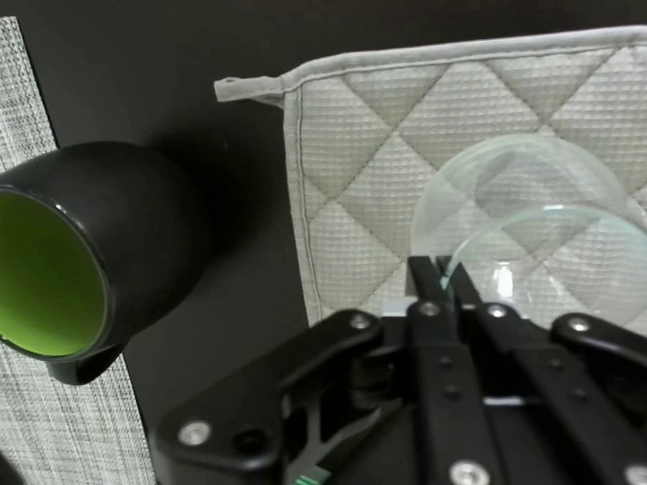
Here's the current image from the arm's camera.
What is the direct line distance between the point at column 624, row 290 and the point at column 83, row 77? Give it in centimeters. Use a full sentence.
A straight line from the point at column 624, row 290 to the point at column 83, row 77 would be 33.2 centimeters long.

The point at column 312, row 453 — depth? Give it in centimeters. Use a full sentence.
The photo places the point at column 312, row 453 at a depth of 11.2 centimeters.

I want to know how far the point at column 267, row 423 is from the point at column 548, row 391. Give it in centimeters. Use a full sentence.
The vector from the point at column 267, row 423 to the point at column 548, row 391 has a length of 5.2 centimeters.

Relative to the camera, is the point at column 267, row 423 farther off than the point at column 529, row 253?
No

how far between the point at column 312, row 453 and the point at column 529, row 253
Give it in centimeters. Use a full sentence.
The point at column 312, row 453 and the point at column 529, row 253 are 18.9 centimeters apart.

Depth reading at the point at column 548, row 391? Give it in centimeters. Use a full sentence.
The point at column 548, row 391 appears at a camera distance of 9.1 centimeters.

